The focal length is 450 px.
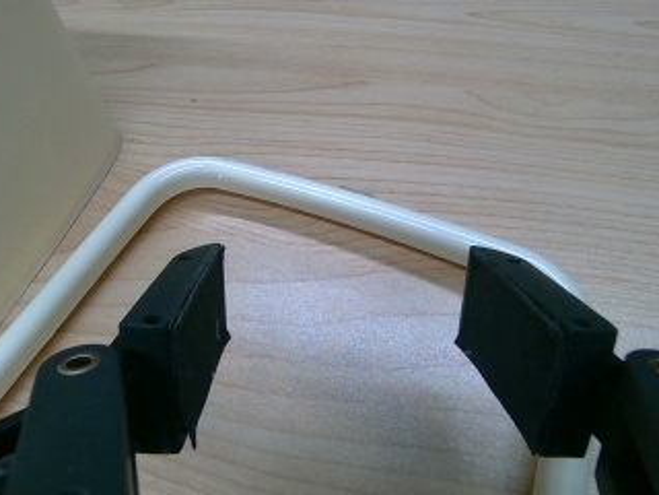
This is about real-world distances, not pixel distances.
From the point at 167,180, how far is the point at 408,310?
0.323ft

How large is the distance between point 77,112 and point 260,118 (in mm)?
74

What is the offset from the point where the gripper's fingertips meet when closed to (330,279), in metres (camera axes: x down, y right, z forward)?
(0.004, -0.003, 0.040)

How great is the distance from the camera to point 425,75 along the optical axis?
0.21 meters

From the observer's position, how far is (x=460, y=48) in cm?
21.8

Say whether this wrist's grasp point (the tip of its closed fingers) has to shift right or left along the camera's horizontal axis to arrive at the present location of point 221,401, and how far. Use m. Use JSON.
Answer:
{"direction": "left", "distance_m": 0.035}

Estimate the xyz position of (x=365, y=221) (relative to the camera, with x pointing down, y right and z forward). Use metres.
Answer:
(-0.009, 0.012, 0.156)

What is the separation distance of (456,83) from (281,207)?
0.10 meters

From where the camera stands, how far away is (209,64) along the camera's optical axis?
22.6cm

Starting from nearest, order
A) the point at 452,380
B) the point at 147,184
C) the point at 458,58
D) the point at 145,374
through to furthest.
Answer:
the point at 145,374, the point at 452,380, the point at 147,184, the point at 458,58

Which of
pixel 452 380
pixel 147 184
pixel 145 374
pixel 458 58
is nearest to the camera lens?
pixel 145 374

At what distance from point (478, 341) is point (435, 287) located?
0.05 metres

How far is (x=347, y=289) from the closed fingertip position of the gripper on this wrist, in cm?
3.8

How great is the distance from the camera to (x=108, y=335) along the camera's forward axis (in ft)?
0.48

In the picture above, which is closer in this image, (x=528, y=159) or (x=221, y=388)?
(x=221, y=388)

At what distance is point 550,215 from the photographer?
0.16 meters

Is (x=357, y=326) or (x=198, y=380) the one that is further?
(x=357, y=326)

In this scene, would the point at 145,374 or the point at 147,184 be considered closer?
the point at 145,374

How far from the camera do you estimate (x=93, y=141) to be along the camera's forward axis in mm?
178

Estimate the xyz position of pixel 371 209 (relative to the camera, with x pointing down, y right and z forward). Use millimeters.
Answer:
(-13, 14, 155)

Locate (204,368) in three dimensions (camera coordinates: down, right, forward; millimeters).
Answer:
(23, -23, 83)

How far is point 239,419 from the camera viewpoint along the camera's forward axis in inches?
5.06

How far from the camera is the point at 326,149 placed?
0.612 feet

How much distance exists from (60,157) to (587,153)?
0.657 feet

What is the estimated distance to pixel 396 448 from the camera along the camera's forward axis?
0.401 ft

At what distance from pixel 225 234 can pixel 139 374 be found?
10.2 centimetres

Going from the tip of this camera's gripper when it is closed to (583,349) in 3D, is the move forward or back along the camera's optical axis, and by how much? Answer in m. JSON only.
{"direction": "back", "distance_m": 0.043}
